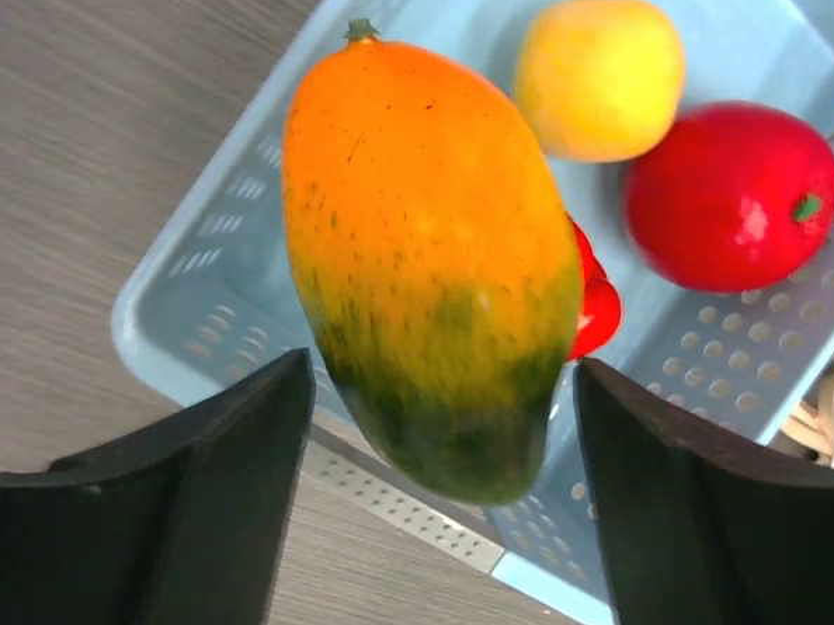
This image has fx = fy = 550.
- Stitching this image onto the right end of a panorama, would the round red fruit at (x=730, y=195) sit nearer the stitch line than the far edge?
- no
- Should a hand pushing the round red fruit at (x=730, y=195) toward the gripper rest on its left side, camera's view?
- no
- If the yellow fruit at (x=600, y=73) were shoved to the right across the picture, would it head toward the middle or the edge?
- the edge
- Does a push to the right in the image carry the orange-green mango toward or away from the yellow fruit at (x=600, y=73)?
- toward
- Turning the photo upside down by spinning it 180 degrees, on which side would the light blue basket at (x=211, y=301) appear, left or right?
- right
